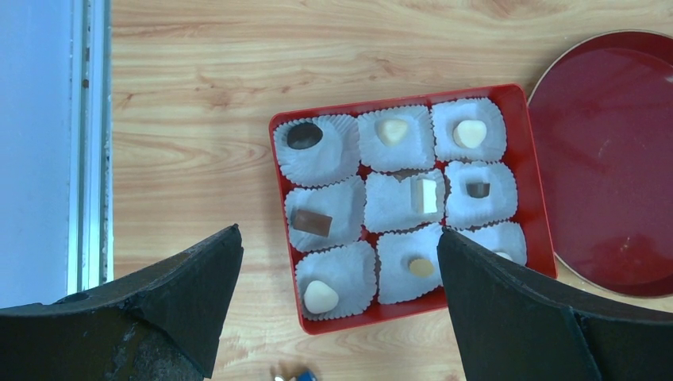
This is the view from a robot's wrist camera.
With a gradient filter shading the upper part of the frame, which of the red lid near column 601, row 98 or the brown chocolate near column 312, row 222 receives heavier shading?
The red lid
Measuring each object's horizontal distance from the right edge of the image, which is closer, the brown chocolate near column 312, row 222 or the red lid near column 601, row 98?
The red lid
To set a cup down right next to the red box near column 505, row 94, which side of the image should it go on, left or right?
Right
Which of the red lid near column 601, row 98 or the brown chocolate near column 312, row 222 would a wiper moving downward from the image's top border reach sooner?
The red lid
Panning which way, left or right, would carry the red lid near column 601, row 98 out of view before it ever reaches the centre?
Left
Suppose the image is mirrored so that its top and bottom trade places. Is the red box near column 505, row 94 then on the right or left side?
Right
